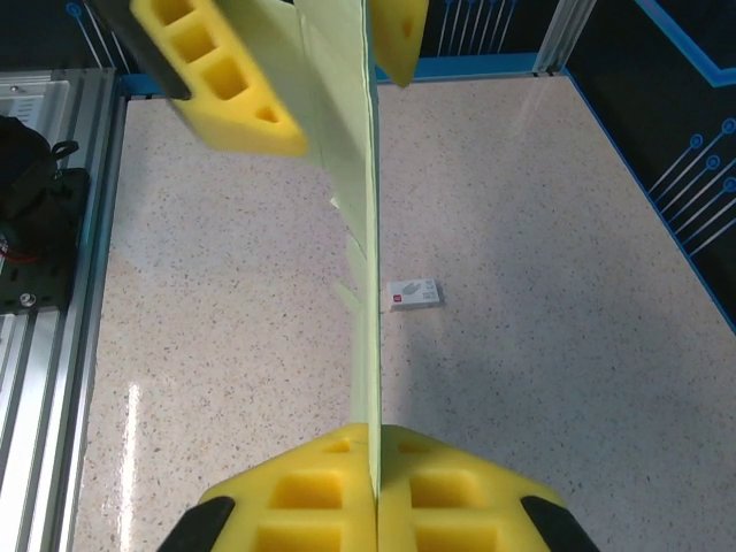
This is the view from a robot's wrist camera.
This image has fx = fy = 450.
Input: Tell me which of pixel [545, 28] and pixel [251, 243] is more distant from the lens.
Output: pixel [545, 28]
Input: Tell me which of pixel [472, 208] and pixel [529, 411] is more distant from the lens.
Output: pixel [472, 208]
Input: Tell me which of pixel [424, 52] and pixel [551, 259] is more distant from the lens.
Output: pixel [424, 52]
